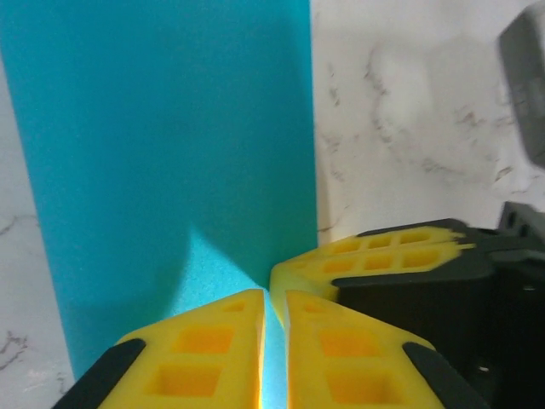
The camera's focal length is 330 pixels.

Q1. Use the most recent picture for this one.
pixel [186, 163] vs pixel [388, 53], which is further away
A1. pixel [388, 53]

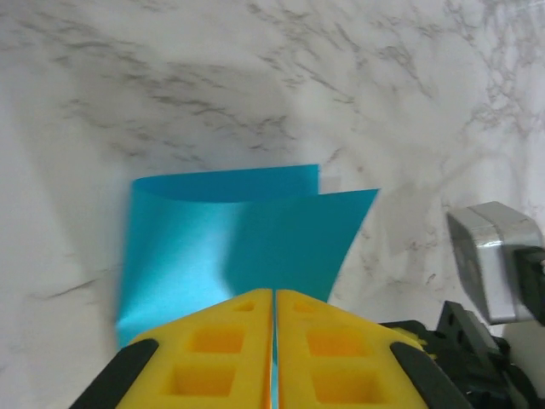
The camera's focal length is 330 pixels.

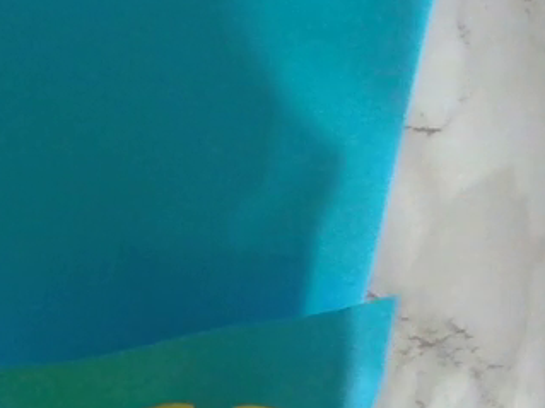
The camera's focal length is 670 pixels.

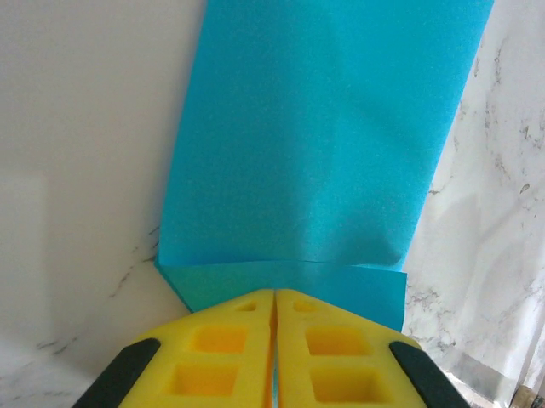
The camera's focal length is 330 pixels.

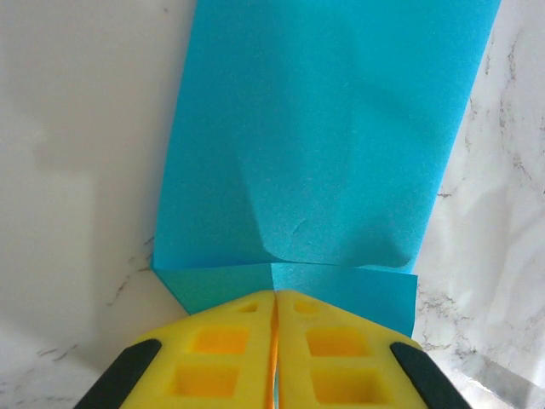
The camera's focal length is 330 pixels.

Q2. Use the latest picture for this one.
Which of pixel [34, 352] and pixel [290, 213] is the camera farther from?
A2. pixel [290, 213]

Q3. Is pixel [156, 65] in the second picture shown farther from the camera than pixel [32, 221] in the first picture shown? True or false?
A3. true

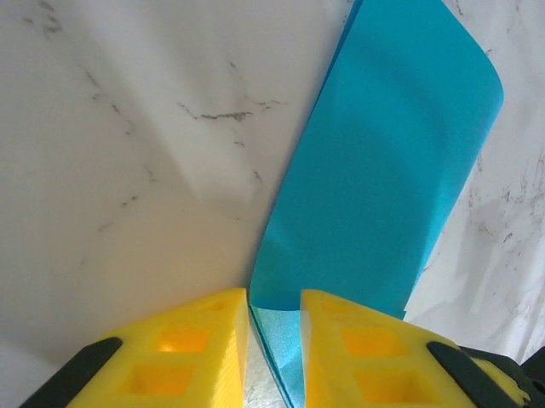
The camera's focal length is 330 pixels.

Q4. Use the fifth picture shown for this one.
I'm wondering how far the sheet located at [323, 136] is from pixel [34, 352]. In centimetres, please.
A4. 7.8cm

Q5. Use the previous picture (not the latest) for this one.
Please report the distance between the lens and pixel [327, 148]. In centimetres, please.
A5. 8.9cm

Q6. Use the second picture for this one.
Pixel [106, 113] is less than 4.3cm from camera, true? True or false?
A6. false

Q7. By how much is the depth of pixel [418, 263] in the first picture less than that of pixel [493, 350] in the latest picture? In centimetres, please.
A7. 21.5cm

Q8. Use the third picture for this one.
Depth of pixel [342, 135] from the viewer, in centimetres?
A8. 12.2cm

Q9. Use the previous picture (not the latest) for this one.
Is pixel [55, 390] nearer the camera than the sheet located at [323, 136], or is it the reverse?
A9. pixel [55, 390]

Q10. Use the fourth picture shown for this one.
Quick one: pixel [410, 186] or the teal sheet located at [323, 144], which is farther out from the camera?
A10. pixel [410, 186]

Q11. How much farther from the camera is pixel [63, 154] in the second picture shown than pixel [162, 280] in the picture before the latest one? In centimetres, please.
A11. 2.4cm

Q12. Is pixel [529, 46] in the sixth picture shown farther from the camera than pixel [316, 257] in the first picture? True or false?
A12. true

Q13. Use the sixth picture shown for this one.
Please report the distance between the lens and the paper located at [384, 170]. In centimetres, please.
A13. 11.6cm

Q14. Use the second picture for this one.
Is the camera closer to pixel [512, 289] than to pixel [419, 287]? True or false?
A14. true

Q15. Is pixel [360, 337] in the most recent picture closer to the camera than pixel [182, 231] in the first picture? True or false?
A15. true

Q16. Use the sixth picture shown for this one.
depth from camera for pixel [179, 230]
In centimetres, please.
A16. 7.6cm

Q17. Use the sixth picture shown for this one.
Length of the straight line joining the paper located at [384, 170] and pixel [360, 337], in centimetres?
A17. 6.4cm

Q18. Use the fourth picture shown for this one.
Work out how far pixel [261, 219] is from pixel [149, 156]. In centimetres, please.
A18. 3.1cm

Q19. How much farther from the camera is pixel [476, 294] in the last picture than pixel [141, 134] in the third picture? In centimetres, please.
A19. 13.5cm

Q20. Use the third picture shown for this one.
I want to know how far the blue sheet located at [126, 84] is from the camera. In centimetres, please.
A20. 8.9cm

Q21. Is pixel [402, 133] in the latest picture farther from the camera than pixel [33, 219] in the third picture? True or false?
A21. true

